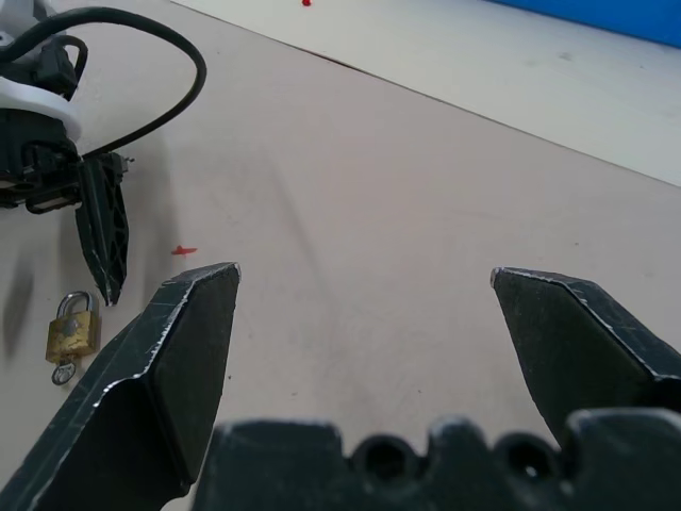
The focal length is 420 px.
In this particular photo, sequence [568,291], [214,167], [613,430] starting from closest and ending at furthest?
[613,430] < [568,291] < [214,167]

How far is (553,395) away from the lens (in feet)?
0.259

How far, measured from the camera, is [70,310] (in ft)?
0.760

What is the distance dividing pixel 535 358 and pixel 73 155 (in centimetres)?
23.7

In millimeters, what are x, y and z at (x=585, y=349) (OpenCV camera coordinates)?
(41, 16, 69)

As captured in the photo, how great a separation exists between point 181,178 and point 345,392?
0.606 feet

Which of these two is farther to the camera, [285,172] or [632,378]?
[285,172]

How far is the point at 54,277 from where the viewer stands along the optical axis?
9.70 inches

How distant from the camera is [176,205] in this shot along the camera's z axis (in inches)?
10.76

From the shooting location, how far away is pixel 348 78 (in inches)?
13.76

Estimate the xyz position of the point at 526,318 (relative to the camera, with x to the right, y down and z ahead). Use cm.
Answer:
(4.0, 1.3, 8.9)

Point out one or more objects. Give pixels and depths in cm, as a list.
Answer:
- padlock (70, 331): 21.7 cm

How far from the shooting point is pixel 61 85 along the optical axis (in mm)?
224

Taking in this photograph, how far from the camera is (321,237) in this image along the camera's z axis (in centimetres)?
25.3

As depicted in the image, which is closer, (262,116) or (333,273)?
(333,273)

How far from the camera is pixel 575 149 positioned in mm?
288

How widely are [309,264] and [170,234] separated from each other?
0.091m
